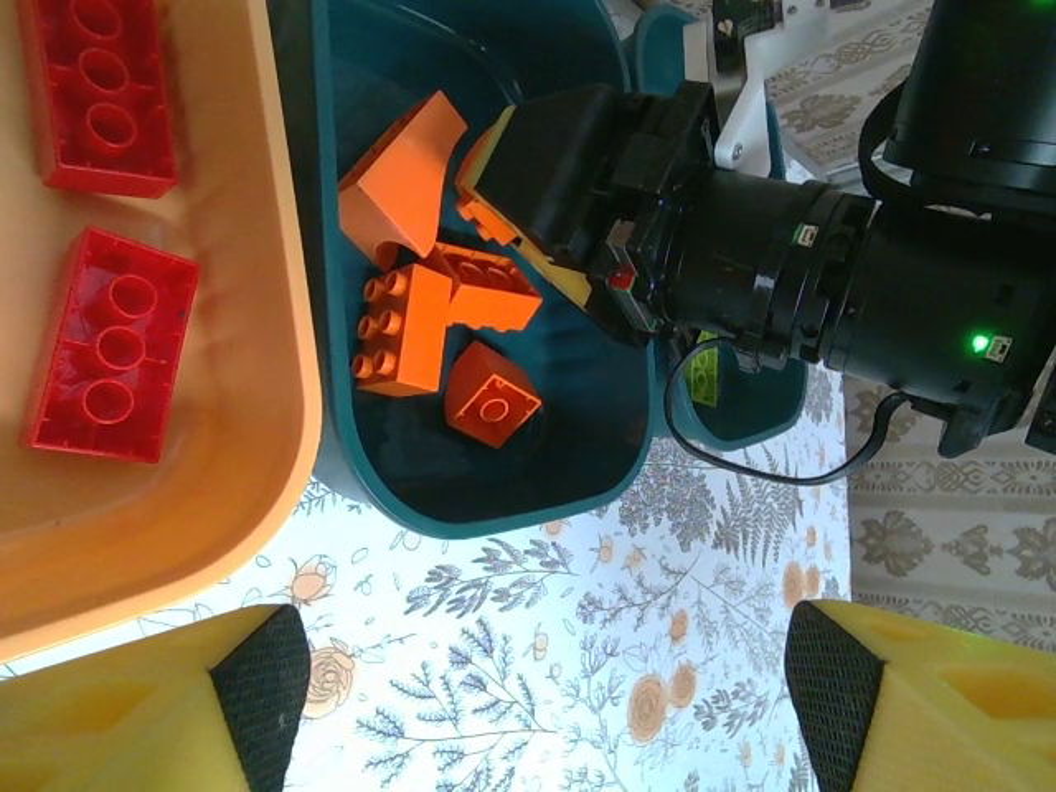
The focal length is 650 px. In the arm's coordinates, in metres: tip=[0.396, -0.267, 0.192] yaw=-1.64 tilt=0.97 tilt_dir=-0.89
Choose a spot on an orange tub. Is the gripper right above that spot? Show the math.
Orange tub: pixel (216, 513)
Where the gripper would land: (248, 574)
Error right in the image ≈ -0.003 m
Error up in the image ≈ 0.016 m
Image right, in the arm's axes = (cos(yaw), sin(yaw)) = (cos(-1.64), sin(-1.64)) = (-0.069, -0.998)
Image up, in the arm's axes = (-sin(yaw), cos(yaw)) = (0.998, -0.069)
Move = error right * image right + error up * image up = -0.003 * (-0.069, -0.998) + 0.016 * (0.998, -0.069) = (0.016, 0.002) m
Target = tip + move = (0.396, -0.267) + (0.016, 0.002) = (0.412, -0.265) m
Length of the move = sqrt(0.016^2 + 0.002^2) = 0.016 m
Lined up (within 0.02 m)? 0.016 < 0.02, so yes
